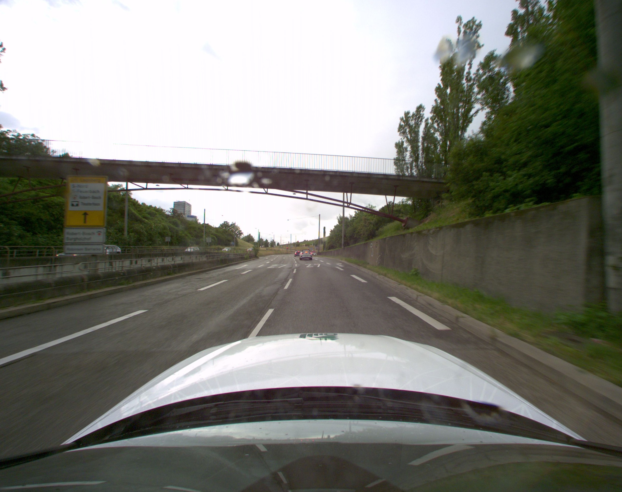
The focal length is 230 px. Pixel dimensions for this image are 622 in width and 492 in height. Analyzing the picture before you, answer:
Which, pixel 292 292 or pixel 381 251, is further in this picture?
pixel 381 251

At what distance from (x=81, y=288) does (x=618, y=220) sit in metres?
13.7

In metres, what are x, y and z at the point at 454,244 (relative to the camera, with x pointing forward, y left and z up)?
(7.61, -4.54, 0.02)

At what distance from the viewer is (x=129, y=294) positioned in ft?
27.6

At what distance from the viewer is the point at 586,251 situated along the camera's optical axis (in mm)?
3777

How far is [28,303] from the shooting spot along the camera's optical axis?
6.37m

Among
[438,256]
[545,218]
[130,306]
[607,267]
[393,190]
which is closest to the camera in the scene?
[607,267]

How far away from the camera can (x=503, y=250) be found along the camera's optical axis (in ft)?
17.9

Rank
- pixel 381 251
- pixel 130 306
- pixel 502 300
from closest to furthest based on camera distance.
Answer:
pixel 502 300 < pixel 130 306 < pixel 381 251

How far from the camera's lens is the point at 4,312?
5609 mm

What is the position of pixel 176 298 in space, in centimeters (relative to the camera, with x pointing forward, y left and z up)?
(743, 444, -170)

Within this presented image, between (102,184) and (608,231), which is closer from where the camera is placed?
(608,231)

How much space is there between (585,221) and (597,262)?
2.22ft

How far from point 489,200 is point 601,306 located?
17.5 ft

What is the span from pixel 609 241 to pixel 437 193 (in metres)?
17.9

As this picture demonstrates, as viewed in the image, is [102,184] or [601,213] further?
[102,184]

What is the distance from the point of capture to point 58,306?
682cm

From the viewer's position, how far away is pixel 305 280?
10.9 metres

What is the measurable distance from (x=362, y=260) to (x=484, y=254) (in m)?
15.2

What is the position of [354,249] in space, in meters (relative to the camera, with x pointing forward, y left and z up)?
(27.28, -4.61, -0.55)

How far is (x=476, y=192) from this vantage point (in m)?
8.91

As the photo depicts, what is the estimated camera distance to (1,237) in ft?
63.4

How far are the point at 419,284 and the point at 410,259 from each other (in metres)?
3.49
